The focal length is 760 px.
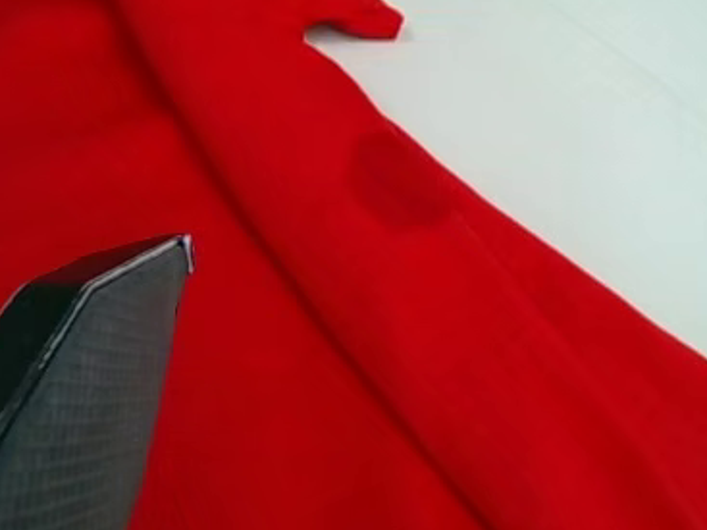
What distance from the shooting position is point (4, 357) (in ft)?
0.220

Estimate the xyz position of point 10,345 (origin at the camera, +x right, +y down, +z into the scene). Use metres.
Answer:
(-0.029, 0.007, 0.068)

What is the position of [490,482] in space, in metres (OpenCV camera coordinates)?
(0.033, 0.051, 0.182)

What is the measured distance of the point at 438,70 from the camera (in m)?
0.298

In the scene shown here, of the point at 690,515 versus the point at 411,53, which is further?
the point at 411,53

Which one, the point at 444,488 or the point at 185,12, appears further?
the point at 185,12

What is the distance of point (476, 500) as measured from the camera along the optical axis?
7.09 inches

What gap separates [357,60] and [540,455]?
171 mm

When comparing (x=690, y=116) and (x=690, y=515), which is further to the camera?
(x=690, y=116)

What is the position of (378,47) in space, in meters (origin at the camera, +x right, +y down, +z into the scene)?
(0.010, -0.089, 0.301)

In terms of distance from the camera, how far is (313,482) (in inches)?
7.09

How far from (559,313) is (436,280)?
0.039m

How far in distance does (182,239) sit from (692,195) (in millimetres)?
223

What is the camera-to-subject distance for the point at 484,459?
18.5 centimetres

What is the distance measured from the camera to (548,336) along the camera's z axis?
0.208m

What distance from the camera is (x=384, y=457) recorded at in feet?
0.609

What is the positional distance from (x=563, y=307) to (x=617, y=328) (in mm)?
17

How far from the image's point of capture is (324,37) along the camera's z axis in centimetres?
29.9

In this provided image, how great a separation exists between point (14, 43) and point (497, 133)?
169 mm

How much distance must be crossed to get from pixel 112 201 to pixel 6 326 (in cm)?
15.7

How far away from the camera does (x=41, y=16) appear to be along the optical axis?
10.04 inches
